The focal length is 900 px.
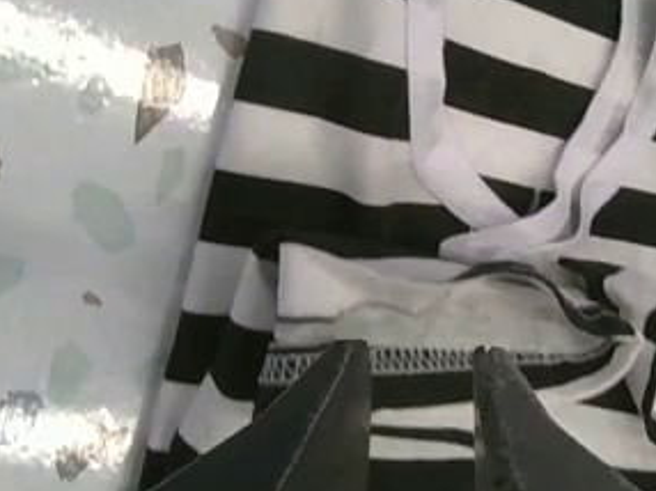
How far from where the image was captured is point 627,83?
12.11 inches

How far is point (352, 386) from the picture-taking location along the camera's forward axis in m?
0.13

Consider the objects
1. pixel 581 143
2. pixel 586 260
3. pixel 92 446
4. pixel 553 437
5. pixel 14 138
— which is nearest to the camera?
pixel 553 437

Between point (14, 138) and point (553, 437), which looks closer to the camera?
point (553, 437)

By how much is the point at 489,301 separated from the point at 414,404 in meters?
0.03

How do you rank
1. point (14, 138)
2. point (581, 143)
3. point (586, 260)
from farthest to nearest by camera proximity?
1. point (581, 143)
2. point (586, 260)
3. point (14, 138)

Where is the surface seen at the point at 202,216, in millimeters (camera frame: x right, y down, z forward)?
(-33, -8, 249)

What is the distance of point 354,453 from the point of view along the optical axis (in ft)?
0.45

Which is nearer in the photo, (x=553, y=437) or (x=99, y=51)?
(x=553, y=437)

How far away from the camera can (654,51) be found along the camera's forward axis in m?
0.30

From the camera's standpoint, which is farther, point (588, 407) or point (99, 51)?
point (588, 407)

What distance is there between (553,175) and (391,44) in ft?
0.29

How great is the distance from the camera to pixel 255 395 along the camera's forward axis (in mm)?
223

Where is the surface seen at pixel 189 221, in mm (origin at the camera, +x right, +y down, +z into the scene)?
(-37, -7, 251)

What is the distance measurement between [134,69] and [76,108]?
0.02m

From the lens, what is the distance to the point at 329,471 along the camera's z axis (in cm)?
11.2

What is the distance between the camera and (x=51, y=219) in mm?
235

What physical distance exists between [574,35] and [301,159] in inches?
4.41

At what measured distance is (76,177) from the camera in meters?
0.24

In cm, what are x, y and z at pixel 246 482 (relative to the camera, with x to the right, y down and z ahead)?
(-0.8, 2.3, 9.1)

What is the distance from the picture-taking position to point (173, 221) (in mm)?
249

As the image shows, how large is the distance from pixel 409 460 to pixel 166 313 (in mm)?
86

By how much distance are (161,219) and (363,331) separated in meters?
0.07
